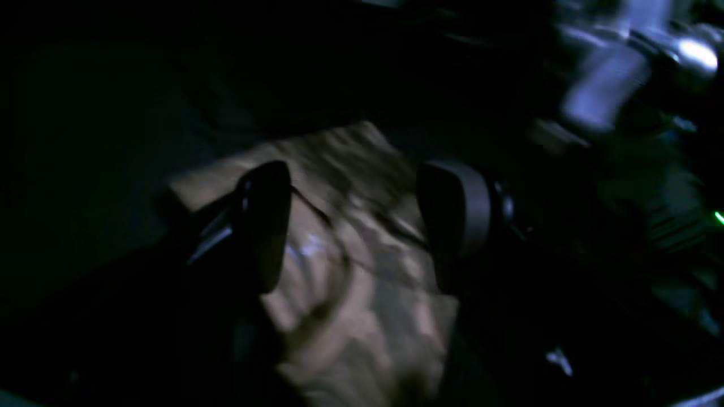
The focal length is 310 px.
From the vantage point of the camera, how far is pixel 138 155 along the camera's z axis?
0.230 metres

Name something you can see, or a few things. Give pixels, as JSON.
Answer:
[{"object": "t-shirt", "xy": [350, 282]}]

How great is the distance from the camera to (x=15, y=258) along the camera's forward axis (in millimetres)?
175
